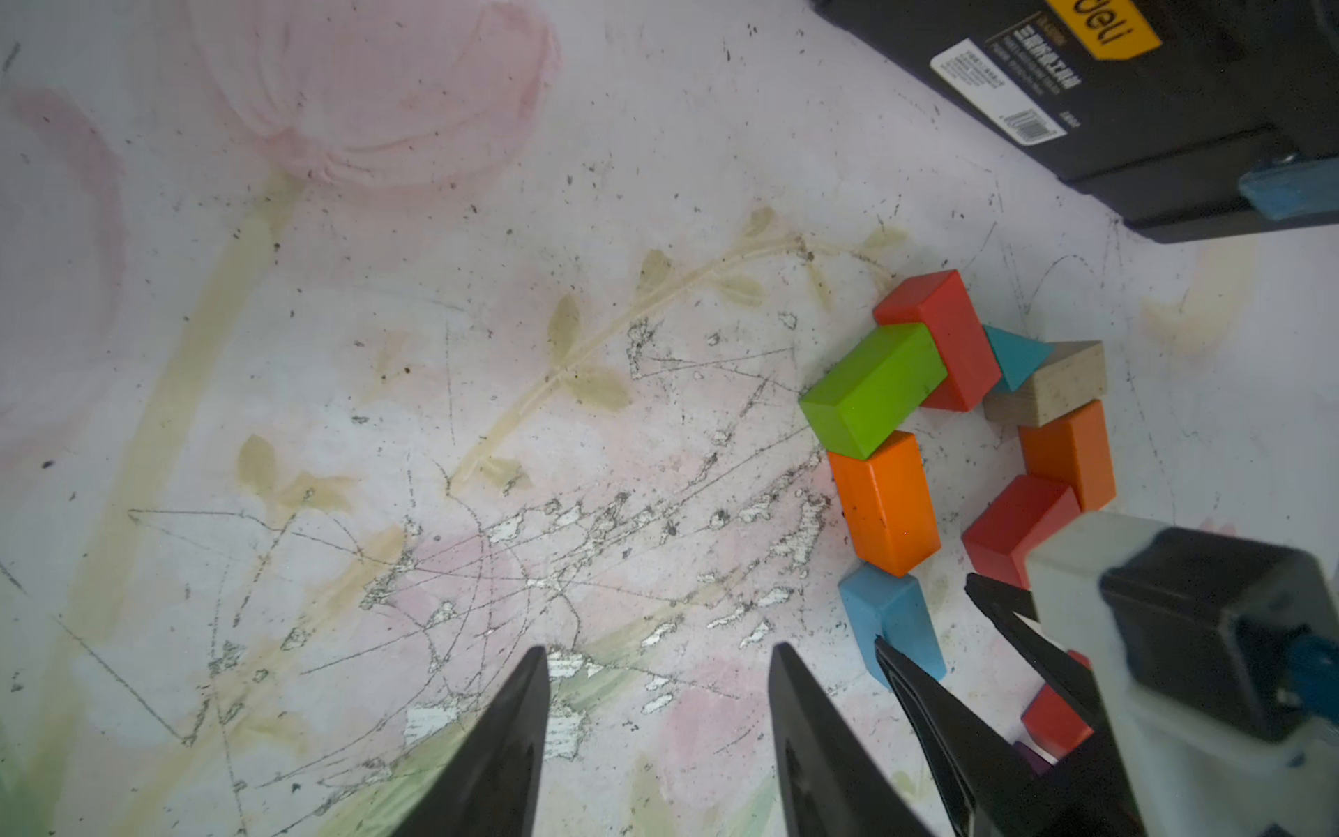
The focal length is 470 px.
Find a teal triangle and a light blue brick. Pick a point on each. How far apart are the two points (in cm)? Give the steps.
Teal triangle: at (1020, 353), depth ≈ 24.0 cm
Light blue brick: at (886, 600), depth ≈ 23.0 cm
Difference across the image ≈ 13.6 cm
Depth difference = 24.0 − 23.0 = 1.0 cm
Total distance = √(difference across the image² + depth difference²) = √(13.6² + 1.0²) = 13.6 cm
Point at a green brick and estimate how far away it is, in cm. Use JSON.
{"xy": [881, 381], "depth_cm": 21.1}
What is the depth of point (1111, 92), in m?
0.21
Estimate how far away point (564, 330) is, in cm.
19.1
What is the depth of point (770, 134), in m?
0.21
